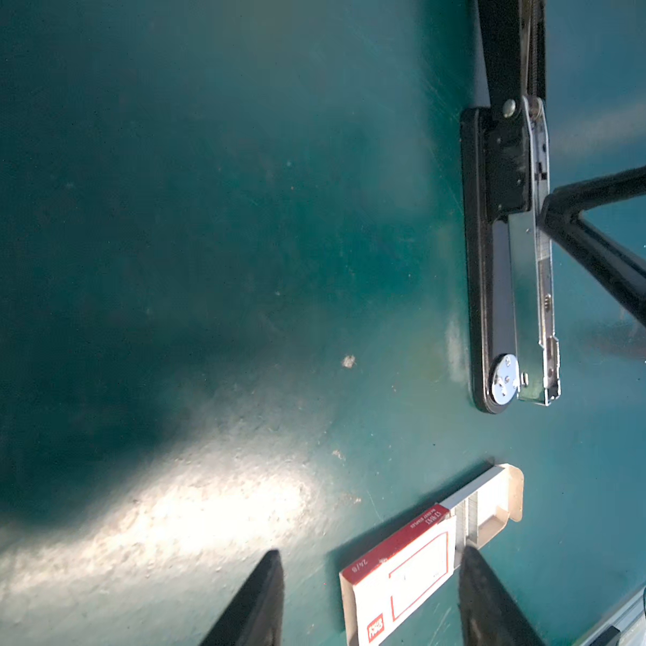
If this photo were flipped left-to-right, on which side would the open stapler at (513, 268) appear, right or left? left
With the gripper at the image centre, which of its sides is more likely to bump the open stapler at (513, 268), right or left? right
